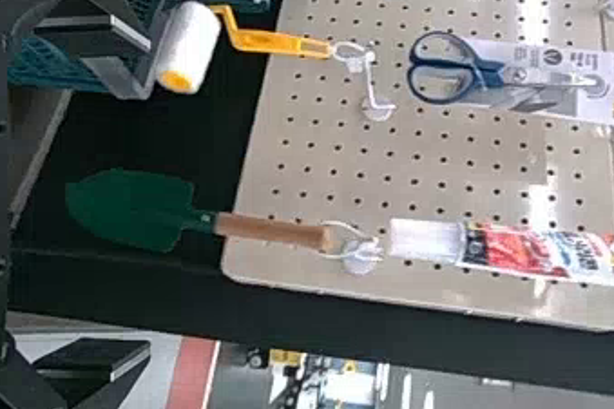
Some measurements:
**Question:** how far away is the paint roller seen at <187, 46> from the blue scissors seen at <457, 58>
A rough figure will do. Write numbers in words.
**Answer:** Twenty-five centimetres

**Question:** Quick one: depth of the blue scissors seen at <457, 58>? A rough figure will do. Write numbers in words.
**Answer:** Thirty-seven centimetres

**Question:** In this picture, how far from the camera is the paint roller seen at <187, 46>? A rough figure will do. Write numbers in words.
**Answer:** Thirty-six centimetres

